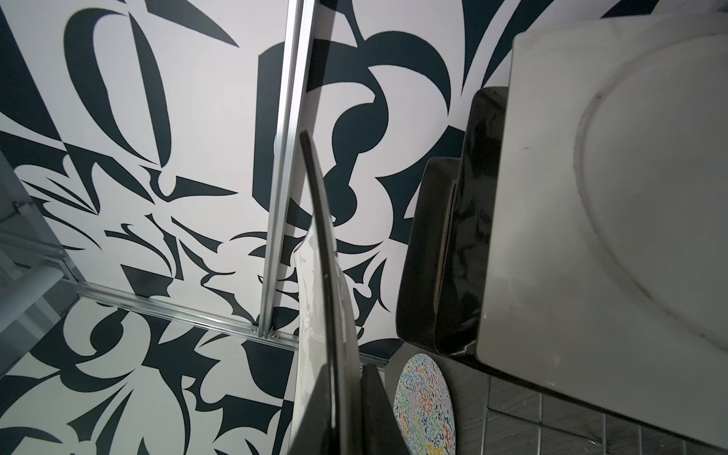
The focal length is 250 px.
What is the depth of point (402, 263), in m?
0.573
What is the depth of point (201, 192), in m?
0.499
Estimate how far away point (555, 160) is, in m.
0.139
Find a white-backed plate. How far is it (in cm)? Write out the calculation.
Location: (611, 197)
Opposite edges: (602, 20), (602, 407)
Apparent span = 407 - 20 = 387 px
Actual span ≈ 21.1 cm
Depth = focal length · actual span / apparent span = 250 · 21.1 / 387 = 13.6 cm
